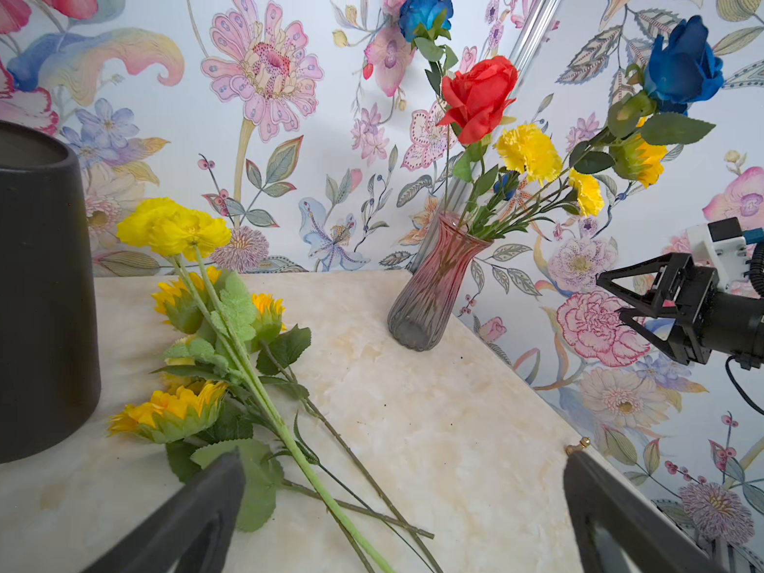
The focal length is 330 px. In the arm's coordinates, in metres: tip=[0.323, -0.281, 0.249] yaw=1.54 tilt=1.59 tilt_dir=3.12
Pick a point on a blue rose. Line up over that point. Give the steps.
Blue rose: at (684, 78)
Spot straight below the gripper: below the image
Gap right in the image ≈ 0.159 m
Gap up in the image ≈ 0.243 m
Image right, in the arm's axes = (cos(yaw), sin(yaw)) = (cos(1.54), sin(1.54)) = (0.031, 1.000)
Image up, in the arm's axes = (-sin(yaw), cos(yaw)) = (-1.000, 0.031)
Move = gap right × image right + gap up × image up = 0.159 × (0.031, 1.000) + 0.243 × (-1.000, 0.031) = (-0.238, 0.167) m
Target = tip + move = (0.323, -0.281) + (-0.238, 0.167) = (0.085, -0.114) m
Distance to move = √((-0.238)² + 0.167²) = 0.291 m
Lined up to begin with (within 0.02 m)? 0.291 ≥ 0.02, so no
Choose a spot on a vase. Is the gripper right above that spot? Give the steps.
Vase: at (420, 312)
Spot straight below the gripper: below the image
Gap right in the image ≈ 0.098 m
Gap up in the image ≈ 0.409 m
Image right, in the arm's axes = (cos(yaw), sin(yaw)) = (cos(1.54), sin(1.54)) = (0.031, 1.000)
Image up, in the arm's axes = (-sin(yaw), cos(yaw)) = (-1.000, 0.031)
Move = gap right × image right + gap up × image up = 0.098 × (0.031, 1.000) + 0.409 × (-1.000, 0.031) = (-0.406, 0.111) m
Target = tip + move = (0.323, -0.281) + (-0.406, 0.111) = (-0.083, -0.170) m
Distance to move = √((-0.406)² + 0.111²) = 0.421 m
Lined up (within 0.02 m)? 0.421 ≥ 0.02, so no
